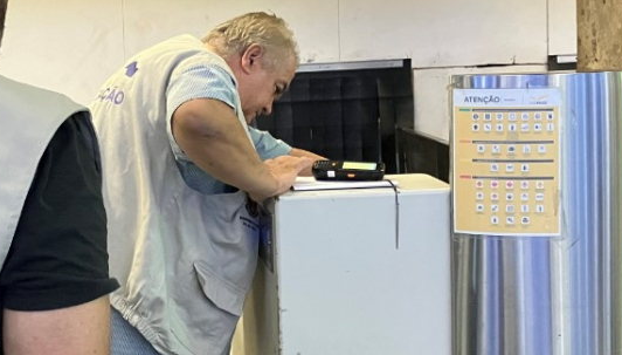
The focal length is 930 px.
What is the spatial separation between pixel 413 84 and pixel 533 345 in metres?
3.95

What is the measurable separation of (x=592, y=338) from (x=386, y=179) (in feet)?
1.58

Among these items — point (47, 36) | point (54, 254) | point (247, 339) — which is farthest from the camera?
point (47, 36)

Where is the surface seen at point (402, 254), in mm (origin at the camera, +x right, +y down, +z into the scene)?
(177, 150, 1887)

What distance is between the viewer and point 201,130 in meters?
1.73

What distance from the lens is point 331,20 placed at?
5569 millimetres

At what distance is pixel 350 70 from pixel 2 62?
2.07 meters

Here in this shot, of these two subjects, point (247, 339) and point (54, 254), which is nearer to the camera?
point (54, 254)

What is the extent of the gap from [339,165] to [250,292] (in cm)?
42

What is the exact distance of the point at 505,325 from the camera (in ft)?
6.09

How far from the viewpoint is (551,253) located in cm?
183

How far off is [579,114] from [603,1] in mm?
2200

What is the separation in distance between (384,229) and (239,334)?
0.76m

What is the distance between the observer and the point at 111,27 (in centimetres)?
531

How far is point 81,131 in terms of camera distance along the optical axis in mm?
893

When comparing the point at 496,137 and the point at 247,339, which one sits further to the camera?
the point at 247,339

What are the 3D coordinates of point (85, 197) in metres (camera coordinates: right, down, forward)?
(-0.22, 0.02, 0.88)

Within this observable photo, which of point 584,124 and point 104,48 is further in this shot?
point 104,48

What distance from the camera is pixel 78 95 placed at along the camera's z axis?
5339 mm

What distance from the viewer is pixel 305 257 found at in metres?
1.84

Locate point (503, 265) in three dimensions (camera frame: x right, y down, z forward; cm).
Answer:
(36, 16, 184)

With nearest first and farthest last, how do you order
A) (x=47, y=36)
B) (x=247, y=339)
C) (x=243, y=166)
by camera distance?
(x=243, y=166) → (x=247, y=339) → (x=47, y=36)

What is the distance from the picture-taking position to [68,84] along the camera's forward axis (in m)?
5.31
